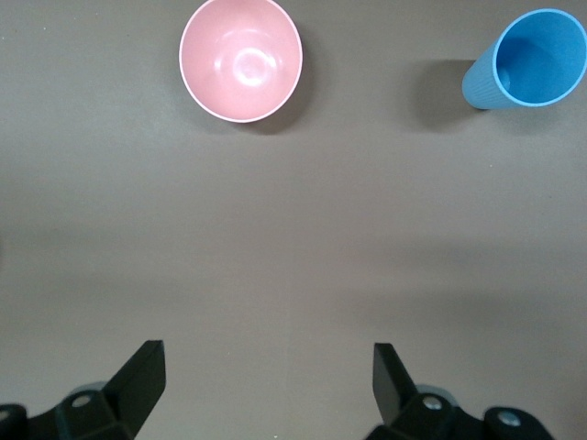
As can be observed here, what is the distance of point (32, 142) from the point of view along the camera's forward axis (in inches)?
18.40

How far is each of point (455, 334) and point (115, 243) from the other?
476 mm

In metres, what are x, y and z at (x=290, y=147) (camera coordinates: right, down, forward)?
(-0.007, -0.094, 0.447)

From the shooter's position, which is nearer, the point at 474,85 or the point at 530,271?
the point at 474,85

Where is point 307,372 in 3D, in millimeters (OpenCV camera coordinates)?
(17, 212, 496)

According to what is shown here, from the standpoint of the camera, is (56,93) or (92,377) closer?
(56,93)

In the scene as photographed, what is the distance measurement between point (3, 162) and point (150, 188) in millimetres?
207

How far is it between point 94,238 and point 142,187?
102 mm

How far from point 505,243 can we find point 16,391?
0.730 m

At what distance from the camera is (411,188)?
1.463 feet

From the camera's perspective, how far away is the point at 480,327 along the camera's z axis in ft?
1.540

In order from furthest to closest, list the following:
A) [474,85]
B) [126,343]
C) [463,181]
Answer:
1. [126,343]
2. [463,181]
3. [474,85]

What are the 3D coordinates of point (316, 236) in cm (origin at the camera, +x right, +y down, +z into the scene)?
(2.7, 1.9, 46.3)

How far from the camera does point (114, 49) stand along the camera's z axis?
1.449 ft

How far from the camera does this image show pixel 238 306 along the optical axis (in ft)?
1.592

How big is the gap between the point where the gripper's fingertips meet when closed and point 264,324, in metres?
0.335

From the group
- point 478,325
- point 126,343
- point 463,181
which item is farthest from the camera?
point 126,343

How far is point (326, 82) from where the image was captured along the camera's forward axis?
1.417 feet

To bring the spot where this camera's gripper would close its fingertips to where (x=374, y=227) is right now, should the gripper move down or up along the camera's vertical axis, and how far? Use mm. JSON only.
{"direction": "up", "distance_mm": 52}

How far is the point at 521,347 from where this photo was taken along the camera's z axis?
1.544 feet

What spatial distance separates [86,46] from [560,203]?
0.626 m

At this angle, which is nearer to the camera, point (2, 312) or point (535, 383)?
point (535, 383)

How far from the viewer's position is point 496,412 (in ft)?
0.324

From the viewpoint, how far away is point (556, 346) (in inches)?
18.40

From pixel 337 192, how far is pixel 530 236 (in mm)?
252

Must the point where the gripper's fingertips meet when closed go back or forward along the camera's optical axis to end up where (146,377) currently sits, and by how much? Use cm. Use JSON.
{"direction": "back", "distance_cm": 3.2}

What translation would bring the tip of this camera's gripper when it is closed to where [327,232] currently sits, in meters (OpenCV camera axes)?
(0.052, -0.046, 0.298)
